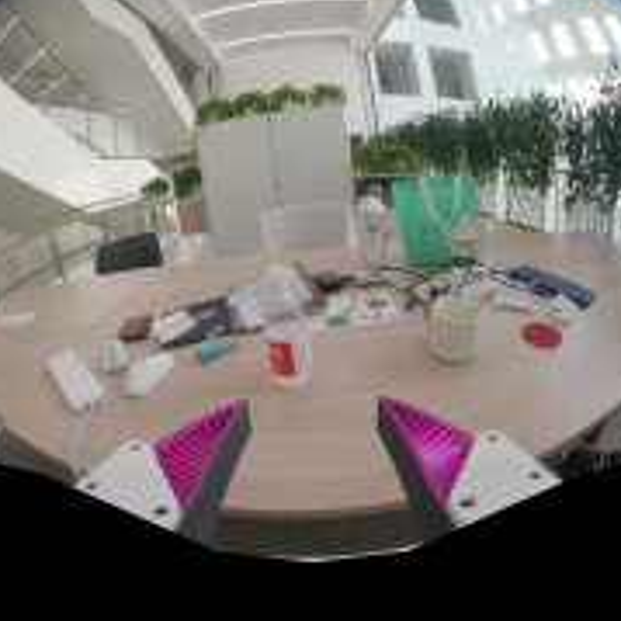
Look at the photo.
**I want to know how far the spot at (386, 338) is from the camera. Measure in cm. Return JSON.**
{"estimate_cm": 53.6}

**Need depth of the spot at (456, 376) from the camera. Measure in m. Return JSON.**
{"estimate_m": 0.408}

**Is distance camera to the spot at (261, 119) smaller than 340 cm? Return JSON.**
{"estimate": true}

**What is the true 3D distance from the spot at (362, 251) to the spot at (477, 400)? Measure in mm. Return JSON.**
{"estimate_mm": 552}

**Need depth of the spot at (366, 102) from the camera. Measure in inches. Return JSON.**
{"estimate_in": 233.3}

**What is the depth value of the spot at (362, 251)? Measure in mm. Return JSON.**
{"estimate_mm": 817}

